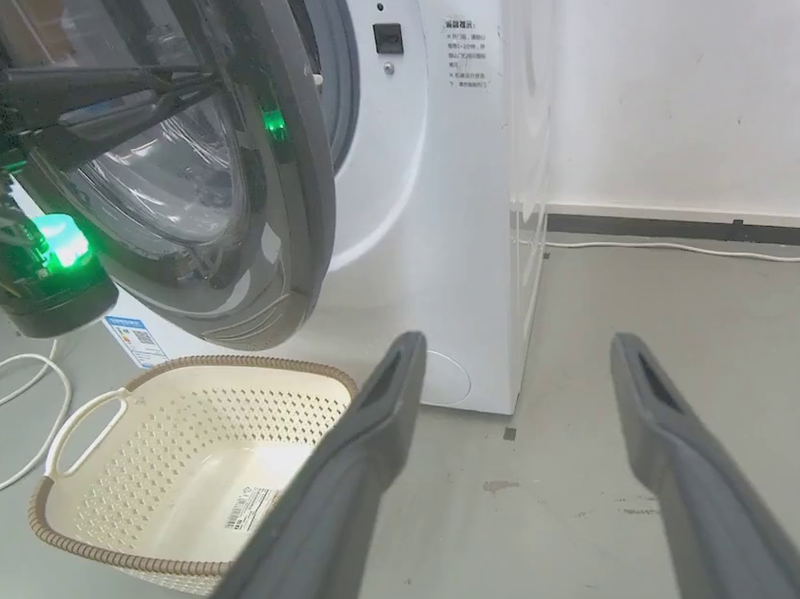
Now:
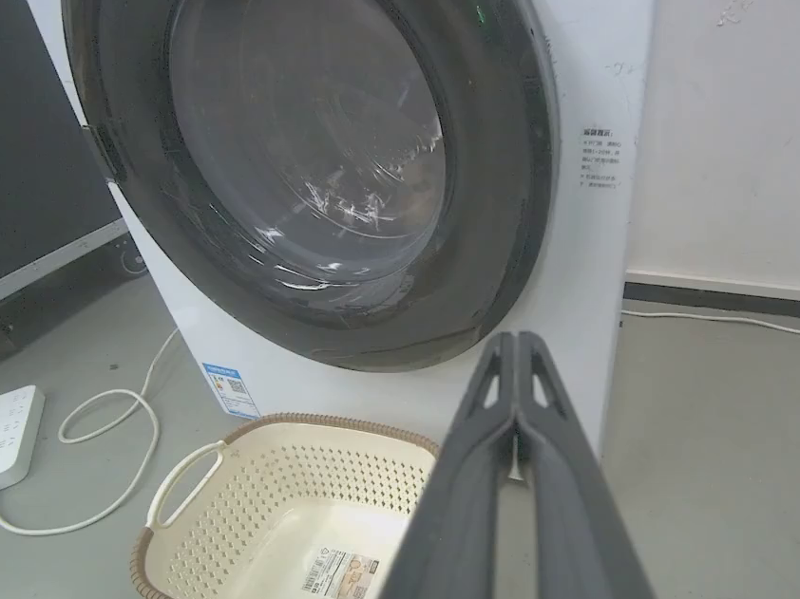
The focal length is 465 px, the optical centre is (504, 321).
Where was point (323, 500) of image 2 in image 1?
[244, 443]
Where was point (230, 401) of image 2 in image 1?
[141, 354]
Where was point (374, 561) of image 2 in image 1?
hidden
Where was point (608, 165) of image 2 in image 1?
[475, 61]
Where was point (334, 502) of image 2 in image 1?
[256, 444]
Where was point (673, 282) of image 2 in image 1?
[597, 211]
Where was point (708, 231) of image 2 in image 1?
[627, 156]
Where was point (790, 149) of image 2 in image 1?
[701, 67]
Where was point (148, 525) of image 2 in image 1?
[47, 474]
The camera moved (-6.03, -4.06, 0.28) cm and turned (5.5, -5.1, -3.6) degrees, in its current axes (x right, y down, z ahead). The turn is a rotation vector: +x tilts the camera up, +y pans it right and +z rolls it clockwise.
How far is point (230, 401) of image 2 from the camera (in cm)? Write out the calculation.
In image 1: (141, 354)
Lens distortion: too large to triangulate
Depth ≈ 72.8 cm
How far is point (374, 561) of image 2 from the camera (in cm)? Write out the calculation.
In image 1: hidden, so can't triangulate
Depth ≈ 57.6 cm
